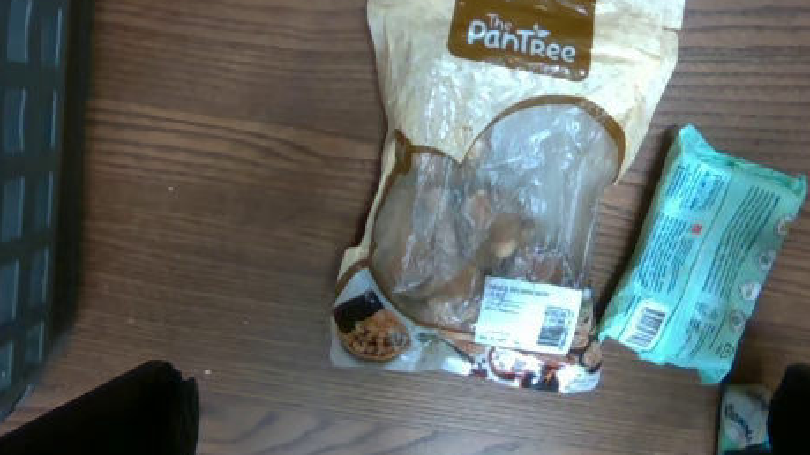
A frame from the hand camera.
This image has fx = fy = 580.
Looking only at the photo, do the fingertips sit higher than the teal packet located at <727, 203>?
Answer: no
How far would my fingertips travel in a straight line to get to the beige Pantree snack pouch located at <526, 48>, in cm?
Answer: about 21.5 centimeters
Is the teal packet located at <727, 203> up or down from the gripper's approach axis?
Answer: down
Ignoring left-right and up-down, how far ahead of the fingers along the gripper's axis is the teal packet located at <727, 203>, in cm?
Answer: about 19.0 centimeters
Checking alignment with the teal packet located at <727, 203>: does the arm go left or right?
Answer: right
